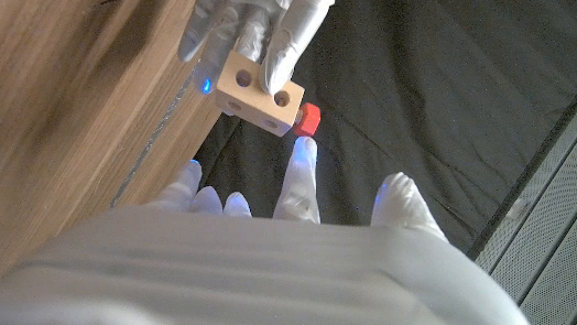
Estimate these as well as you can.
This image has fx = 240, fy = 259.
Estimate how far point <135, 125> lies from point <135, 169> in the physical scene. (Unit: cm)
I get 9.9cm.
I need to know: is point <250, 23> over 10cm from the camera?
Yes.
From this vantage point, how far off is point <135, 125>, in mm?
332mm.
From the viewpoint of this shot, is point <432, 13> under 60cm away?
No.
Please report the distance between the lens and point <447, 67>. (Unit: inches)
The camera is 30.0in from point <447, 67>.
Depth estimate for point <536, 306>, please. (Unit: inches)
Approximately 50.8in.
